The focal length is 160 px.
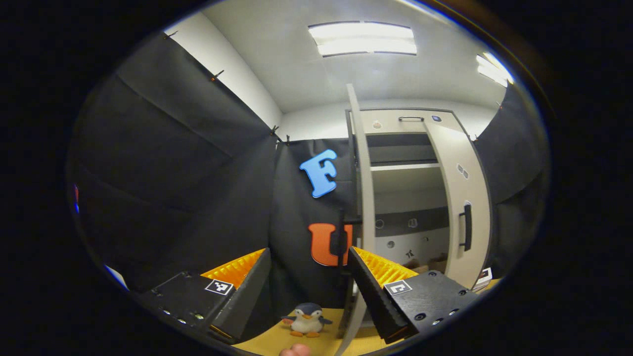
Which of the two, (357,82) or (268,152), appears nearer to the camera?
(268,152)

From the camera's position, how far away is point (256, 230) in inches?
30.73

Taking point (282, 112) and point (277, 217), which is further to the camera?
point (282, 112)

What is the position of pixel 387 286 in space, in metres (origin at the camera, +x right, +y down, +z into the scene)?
(0.044, 0.072, 0.067)

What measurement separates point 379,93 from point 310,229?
2.036 metres

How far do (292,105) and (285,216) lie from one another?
72.47 inches

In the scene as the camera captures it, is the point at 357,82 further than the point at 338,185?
Yes

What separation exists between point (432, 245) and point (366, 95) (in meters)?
2.065

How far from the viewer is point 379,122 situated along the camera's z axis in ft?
1.731

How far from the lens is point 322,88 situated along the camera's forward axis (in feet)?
5.552

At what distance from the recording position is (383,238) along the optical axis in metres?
0.581

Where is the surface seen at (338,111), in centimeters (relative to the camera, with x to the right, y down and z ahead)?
(30.1, -100.0, 183.9)

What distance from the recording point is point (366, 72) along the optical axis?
1373 millimetres

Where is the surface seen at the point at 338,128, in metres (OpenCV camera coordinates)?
(0.273, -0.678, 1.735)

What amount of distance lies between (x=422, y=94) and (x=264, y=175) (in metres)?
2.324

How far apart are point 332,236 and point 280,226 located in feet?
1.005

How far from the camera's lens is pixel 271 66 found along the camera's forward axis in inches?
51.53

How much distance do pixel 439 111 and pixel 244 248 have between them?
3.890 feet

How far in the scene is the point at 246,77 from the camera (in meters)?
1.262

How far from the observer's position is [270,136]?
101.7 cm

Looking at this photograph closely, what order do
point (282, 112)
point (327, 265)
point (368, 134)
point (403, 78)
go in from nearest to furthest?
point (368, 134)
point (327, 265)
point (403, 78)
point (282, 112)

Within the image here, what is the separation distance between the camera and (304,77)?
4.955 feet

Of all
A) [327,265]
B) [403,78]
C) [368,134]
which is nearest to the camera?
[368,134]
